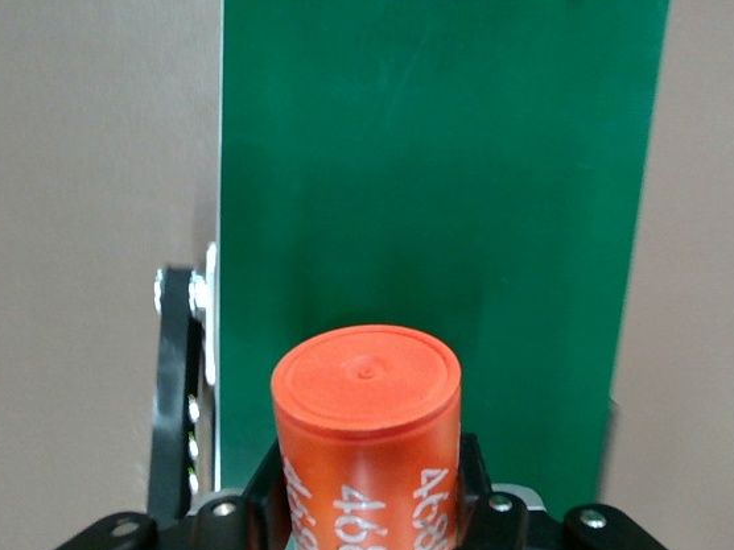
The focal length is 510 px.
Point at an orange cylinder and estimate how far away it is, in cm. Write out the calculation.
Location: (366, 395)
Edge pixels: (281, 452), (457, 452)
Span in pixels = 457 - 281 = 176 px
Physical span ≈ 4.2 cm
Distance from the camera = focal length · physical span / span in pixels = 510 · 4.2 / 176 = 12.2 cm
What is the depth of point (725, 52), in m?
0.261
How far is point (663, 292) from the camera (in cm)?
27.9
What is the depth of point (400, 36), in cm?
16.2
